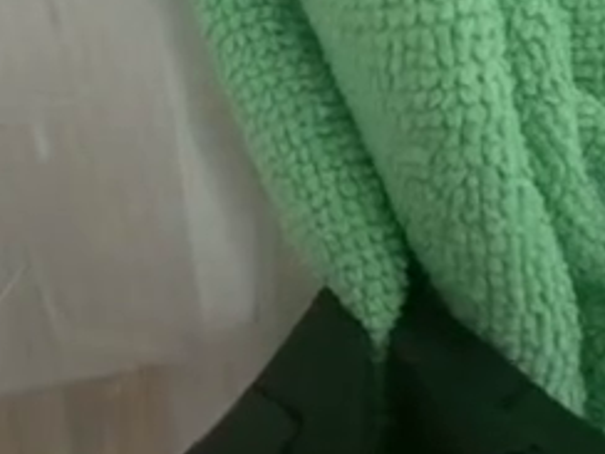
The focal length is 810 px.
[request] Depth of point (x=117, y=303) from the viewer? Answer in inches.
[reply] 3.8 inches.
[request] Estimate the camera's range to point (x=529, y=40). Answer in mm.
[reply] It's roughly 102 millimetres from the lens.
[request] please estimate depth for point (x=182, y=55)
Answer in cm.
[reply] About 10.1 centimetres from the camera.
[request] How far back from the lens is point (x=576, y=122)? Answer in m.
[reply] Approximately 0.107 metres.
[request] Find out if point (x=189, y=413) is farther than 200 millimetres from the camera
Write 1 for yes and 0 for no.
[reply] 0
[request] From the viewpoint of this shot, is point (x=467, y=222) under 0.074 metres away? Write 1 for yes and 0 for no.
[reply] 0
